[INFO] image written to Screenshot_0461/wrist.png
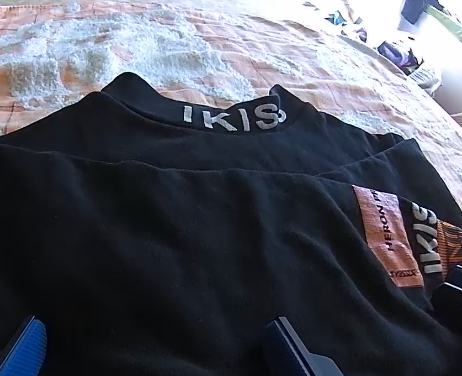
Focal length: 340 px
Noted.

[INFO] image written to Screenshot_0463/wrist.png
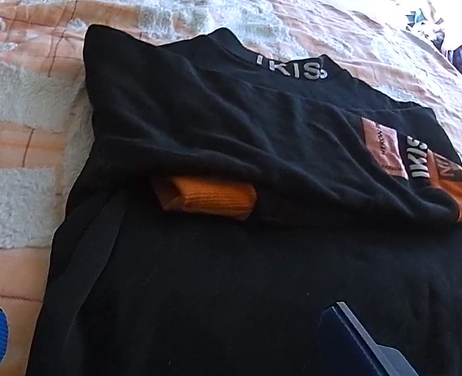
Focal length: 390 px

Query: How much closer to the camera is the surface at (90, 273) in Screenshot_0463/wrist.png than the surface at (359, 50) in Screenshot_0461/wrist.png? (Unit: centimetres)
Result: 46.6 cm
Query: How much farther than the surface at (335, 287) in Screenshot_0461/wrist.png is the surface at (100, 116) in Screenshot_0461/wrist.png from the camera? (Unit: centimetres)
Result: 4.0 cm
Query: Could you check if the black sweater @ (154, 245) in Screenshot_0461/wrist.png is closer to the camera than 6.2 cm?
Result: No
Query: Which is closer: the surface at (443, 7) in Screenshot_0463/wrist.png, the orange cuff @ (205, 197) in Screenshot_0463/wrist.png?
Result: The orange cuff @ (205, 197) in Screenshot_0463/wrist.png
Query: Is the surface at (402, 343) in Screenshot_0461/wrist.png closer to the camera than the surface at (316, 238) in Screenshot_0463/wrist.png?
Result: Yes
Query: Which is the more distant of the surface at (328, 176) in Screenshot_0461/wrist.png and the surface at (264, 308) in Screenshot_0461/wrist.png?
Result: The surface at (328, 176) in Screenshot_0461/wrist.png
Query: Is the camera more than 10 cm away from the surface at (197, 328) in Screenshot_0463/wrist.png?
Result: Yes
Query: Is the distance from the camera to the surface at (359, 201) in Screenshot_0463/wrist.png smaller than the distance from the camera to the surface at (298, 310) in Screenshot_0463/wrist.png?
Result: No
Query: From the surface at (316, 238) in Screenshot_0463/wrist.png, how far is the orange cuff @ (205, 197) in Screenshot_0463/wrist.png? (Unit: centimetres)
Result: 7.5 cm
